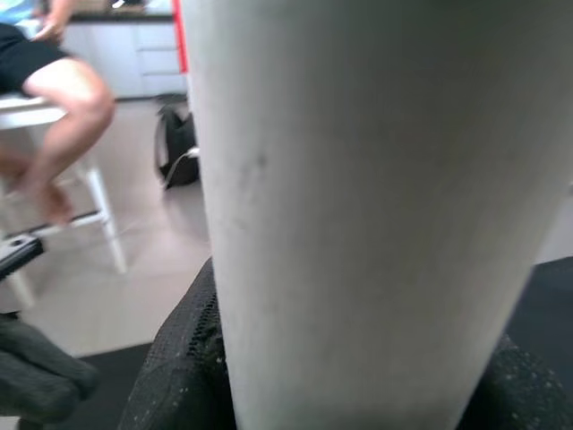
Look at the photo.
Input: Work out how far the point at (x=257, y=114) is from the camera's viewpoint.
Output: 4.2 cm.
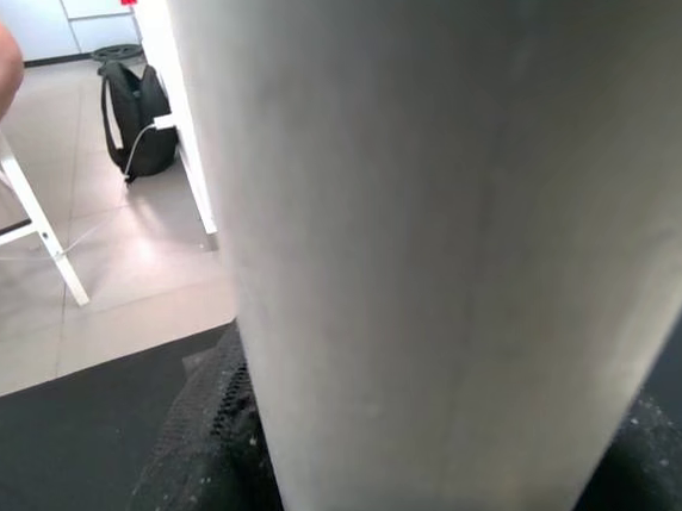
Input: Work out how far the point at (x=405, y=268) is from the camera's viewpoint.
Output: 4.4 cm.
